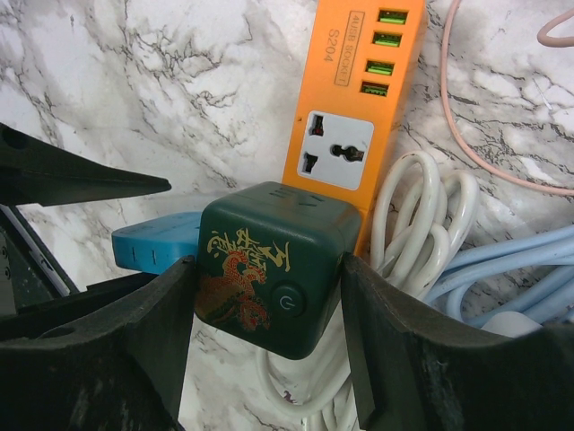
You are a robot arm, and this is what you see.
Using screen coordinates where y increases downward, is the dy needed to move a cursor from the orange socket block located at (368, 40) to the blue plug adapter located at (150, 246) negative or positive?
positive

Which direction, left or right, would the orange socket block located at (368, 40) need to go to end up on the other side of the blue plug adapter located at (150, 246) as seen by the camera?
left

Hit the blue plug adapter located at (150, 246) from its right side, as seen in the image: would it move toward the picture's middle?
no

